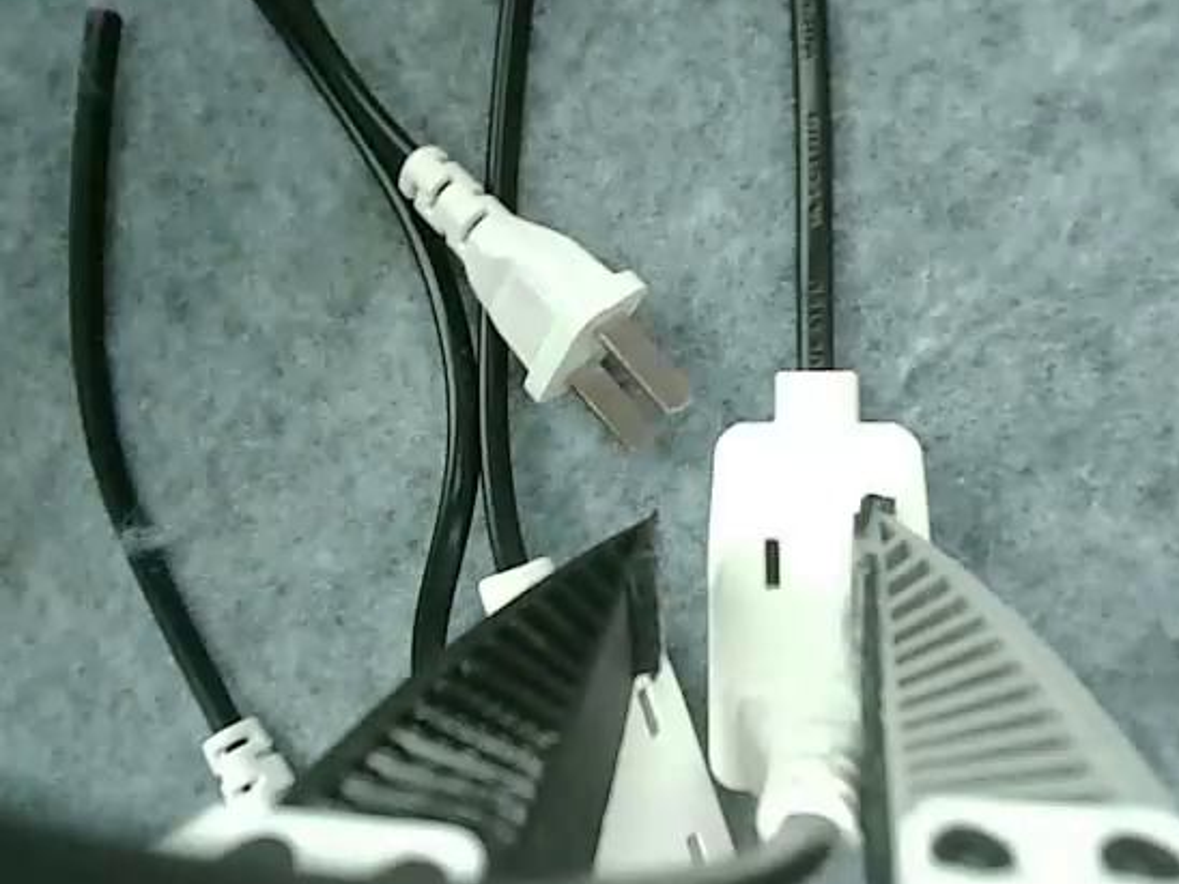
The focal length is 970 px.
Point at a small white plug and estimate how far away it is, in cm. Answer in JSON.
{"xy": [250, 768], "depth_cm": 16.3}
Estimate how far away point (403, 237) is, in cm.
14.9
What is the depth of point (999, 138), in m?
0.13
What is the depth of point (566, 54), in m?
0.14
